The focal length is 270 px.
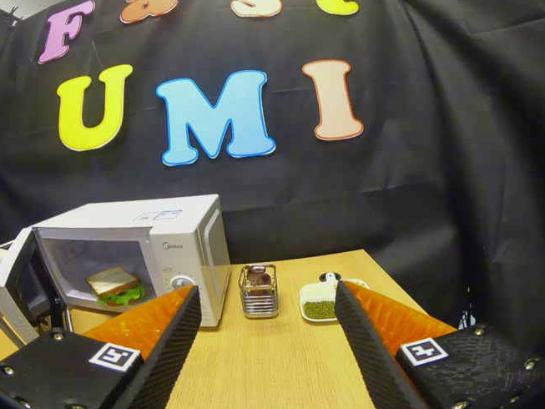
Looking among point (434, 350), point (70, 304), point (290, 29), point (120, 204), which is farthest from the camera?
point (290, 29)

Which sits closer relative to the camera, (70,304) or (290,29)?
(70,304)

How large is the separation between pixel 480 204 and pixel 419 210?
0.213m

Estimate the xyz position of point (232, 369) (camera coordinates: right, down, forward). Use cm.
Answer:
(-5.9, 30.0, 34.6)

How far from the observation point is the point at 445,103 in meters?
0.661

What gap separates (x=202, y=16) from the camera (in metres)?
0.676

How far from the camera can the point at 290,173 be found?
0.783 m

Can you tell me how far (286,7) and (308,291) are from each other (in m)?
1.004

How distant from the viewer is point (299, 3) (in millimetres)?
693

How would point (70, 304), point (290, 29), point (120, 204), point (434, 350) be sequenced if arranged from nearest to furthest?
point (434, 350) < point (70, 304) < point (120, 204) < point (290, 29)

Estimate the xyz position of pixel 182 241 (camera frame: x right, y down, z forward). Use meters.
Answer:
(-0.143, 0.070, 0.407)

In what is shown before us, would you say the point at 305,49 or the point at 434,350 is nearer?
the point at 434,350

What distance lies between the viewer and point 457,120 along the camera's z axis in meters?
0.636

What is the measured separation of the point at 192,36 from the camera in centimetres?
68.9

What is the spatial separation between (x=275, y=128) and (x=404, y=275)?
0.681 meters

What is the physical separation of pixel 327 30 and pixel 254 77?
0.336m

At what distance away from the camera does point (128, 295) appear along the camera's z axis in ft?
1.569

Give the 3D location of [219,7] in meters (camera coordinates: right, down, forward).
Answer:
(-0.184, -0.774, 0.675)

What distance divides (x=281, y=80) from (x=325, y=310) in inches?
28.35

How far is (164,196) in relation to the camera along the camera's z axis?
766 mm

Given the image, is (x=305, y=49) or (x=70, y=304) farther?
(x=305, y=49)

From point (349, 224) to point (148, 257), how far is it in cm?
59.4

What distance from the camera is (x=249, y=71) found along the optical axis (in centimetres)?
72.9
